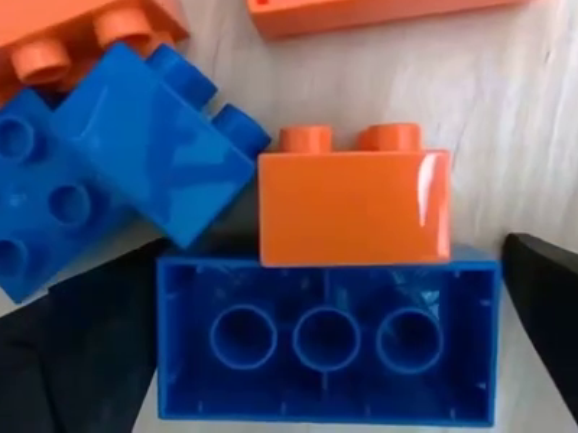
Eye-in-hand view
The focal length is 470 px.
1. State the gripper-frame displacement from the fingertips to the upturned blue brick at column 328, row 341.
left 6 millimeters, then down 1 millimeter, then back 29 millimeters
